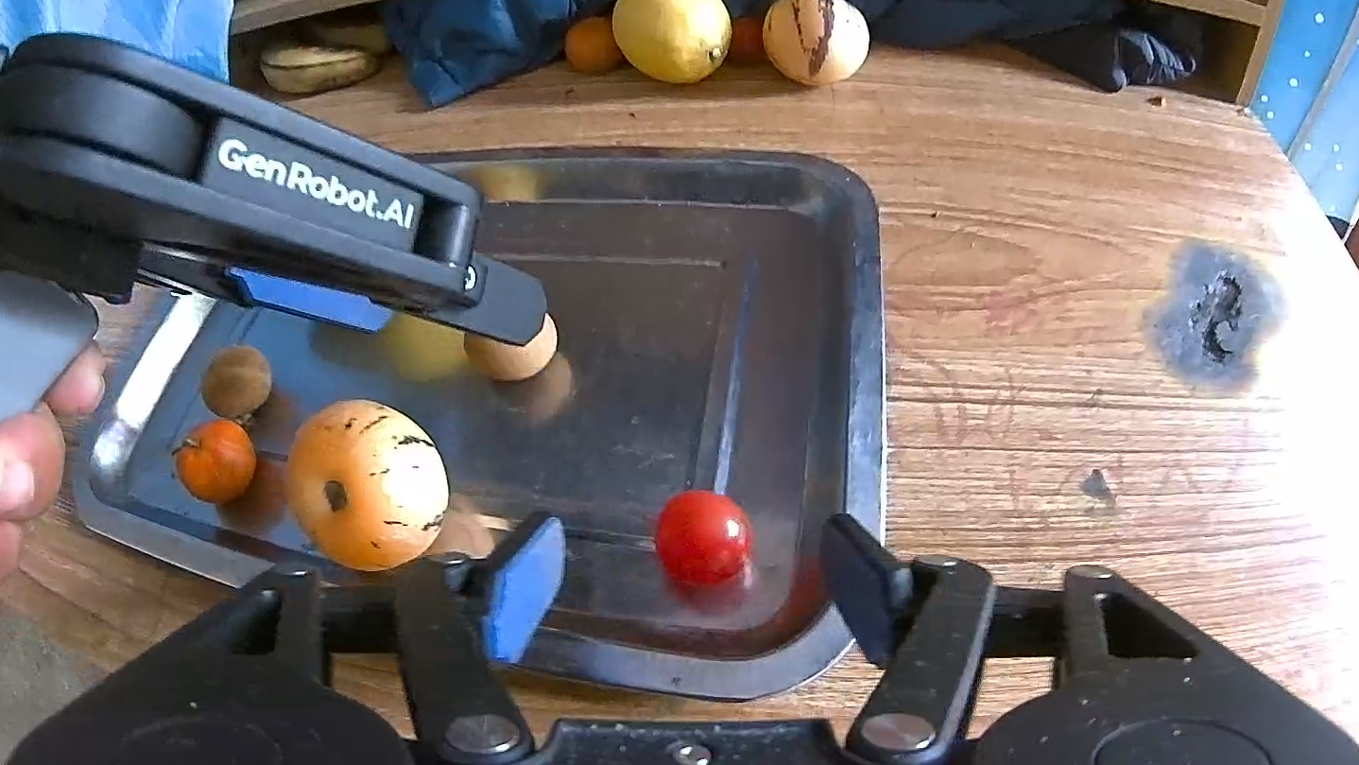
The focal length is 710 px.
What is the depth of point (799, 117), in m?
0.32
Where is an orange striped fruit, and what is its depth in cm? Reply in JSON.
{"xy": [366, 484], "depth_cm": 16.8}
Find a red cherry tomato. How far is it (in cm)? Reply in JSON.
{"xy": [703, 534], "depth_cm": 17.3}
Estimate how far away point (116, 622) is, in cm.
18.1
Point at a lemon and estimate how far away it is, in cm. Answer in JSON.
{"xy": [673, 24], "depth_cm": 30.7}
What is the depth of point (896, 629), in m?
0.09
